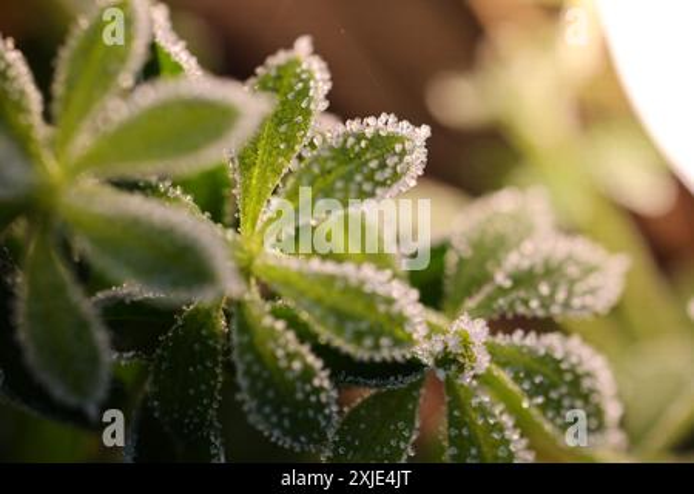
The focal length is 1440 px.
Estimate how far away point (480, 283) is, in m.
0.13
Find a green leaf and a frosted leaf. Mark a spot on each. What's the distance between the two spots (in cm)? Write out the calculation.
Green leaf: pixel (279, 125), depth ~ 10.8 cm
Frosted leaf: pixel (168, 128), depth ~ 9.1 cm
Offset across the image ~ 0.6 cm
Depth offset = 10.8 - 9.1 = 1.7 cm
Distance = sqrt(offset across the image**2 + depth offset**2) = sqrt(0.6**2 + 1.7**2) = 1.8 cm
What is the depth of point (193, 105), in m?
0.09
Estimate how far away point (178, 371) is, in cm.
10.6
